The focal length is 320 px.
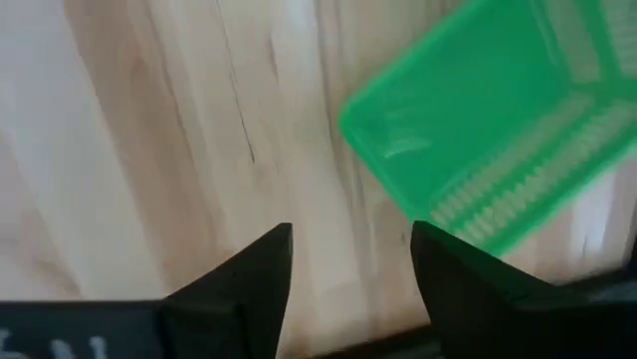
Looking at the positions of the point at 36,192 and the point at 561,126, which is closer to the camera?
the point at 36,192

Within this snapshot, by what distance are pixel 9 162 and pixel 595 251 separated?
41.1 centimetres

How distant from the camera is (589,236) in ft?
0.877

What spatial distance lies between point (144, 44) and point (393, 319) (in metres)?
0.241

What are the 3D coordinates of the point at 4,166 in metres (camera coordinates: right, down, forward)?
(-0.153, -0.007, 0.155)

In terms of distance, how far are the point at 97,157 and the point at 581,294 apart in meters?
0.363

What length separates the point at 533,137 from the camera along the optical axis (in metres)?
0.216

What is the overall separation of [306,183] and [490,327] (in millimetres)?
140

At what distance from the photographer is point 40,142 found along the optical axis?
15.5cm

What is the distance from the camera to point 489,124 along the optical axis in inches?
8.19

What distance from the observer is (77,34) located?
14.5cm

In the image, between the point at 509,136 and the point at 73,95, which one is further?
the point at 509,136

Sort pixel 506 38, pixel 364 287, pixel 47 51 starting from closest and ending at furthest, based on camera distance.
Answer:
1. pixel 47 51
2. pixel 506 38
3. pixel 364 287

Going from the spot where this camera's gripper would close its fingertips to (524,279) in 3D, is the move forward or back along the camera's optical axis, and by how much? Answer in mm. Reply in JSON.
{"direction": "back", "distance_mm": 44}

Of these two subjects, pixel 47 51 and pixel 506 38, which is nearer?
pixel 47 51

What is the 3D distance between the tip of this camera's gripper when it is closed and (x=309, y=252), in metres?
0.106

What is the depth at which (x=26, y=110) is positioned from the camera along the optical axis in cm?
15.0

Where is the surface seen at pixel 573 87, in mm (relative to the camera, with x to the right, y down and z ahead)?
(170, -63, 215)

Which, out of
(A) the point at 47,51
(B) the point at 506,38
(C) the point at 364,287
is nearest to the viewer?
(A) the point at 47,51

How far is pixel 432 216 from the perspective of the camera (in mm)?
219

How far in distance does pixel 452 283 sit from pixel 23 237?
0.208 m

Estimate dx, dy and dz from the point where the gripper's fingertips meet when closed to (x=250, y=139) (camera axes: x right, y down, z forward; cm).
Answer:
(-4.9, -4.2, 6.9)

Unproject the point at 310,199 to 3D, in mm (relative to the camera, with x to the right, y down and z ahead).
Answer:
(-7, 11, 198)

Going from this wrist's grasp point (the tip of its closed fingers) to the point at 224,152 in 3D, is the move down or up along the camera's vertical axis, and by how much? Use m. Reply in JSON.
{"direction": "up", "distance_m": 0.034}

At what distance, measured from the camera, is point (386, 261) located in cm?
22.8

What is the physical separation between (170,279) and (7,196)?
0.296ft

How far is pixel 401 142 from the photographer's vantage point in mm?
200
